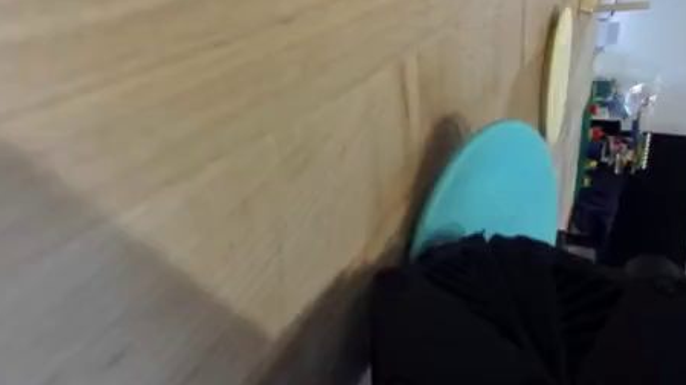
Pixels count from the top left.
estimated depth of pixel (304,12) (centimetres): 11
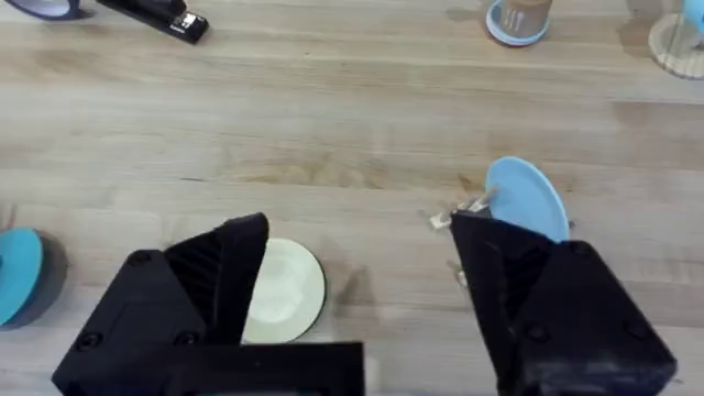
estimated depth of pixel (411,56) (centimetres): 55
